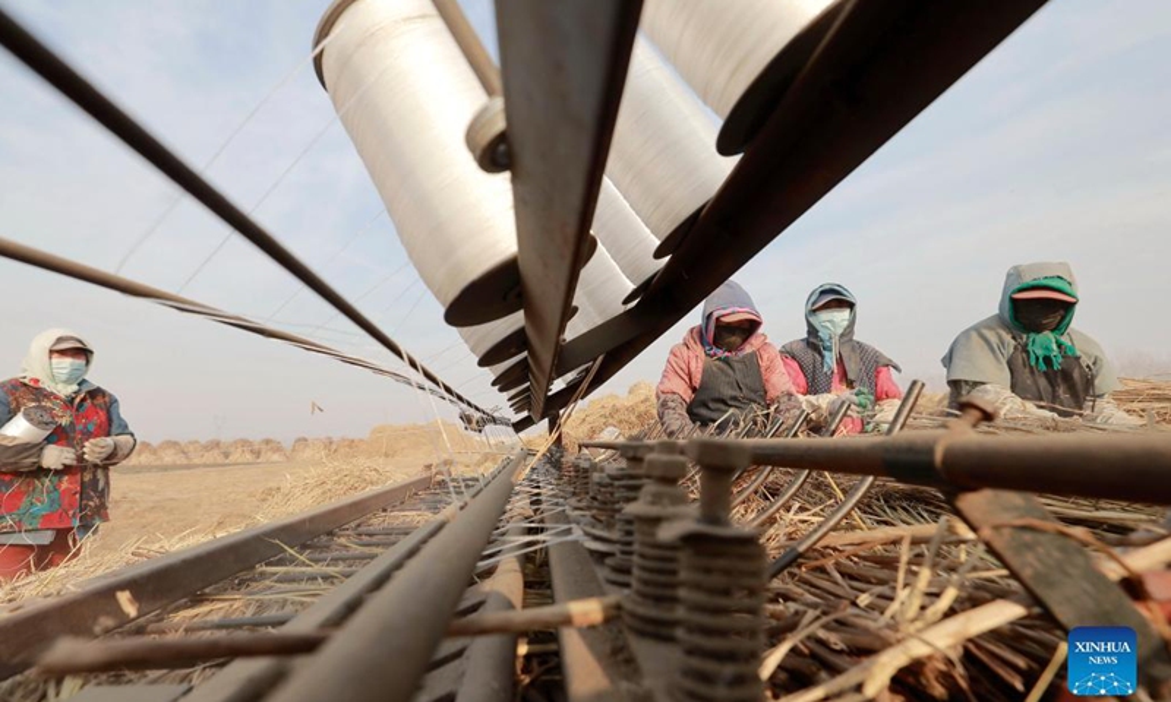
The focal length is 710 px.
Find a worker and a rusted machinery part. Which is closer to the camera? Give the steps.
Worker: at (1035, 354), depth ≈ 229.4 cm
Rusted machinery part: at (851, 495), depth ≈ 97.0 cm
Depths: 97.0 < 229.4
Closer to the camera: rusted machinery part
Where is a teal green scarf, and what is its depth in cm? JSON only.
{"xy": [1048, 340], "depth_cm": 228.3}
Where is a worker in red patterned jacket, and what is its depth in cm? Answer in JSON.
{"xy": [722, 369], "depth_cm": 267.0}
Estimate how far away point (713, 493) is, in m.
0.64
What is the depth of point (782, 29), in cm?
85.2
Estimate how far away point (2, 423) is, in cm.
231.9
